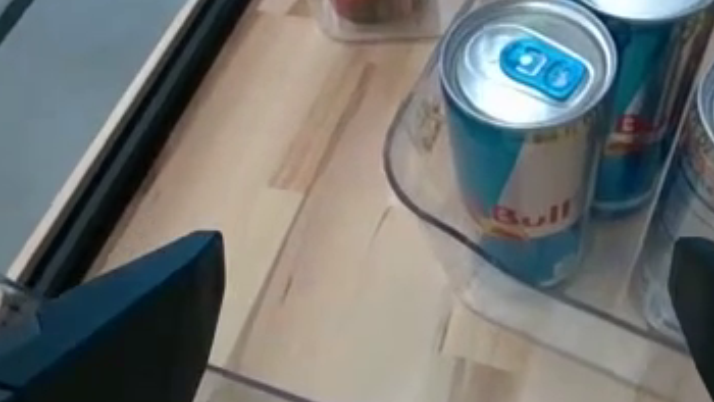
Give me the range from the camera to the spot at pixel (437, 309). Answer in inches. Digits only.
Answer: 12
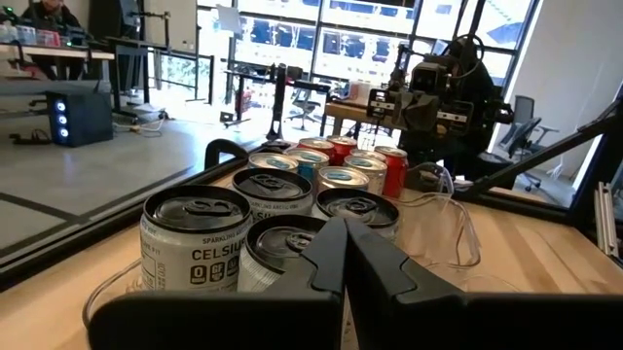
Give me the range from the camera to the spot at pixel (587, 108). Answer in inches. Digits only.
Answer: 125
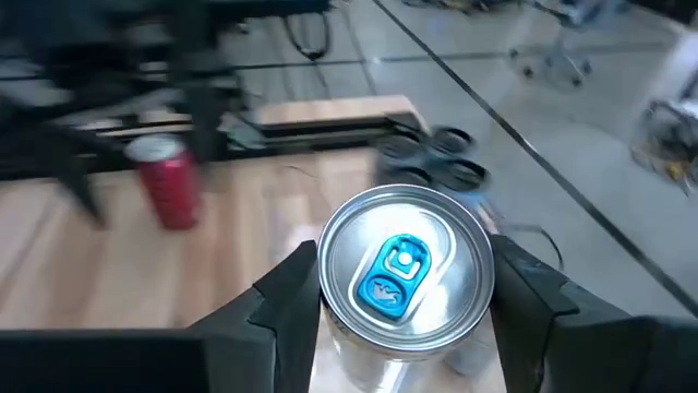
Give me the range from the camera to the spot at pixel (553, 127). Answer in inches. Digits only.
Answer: 98
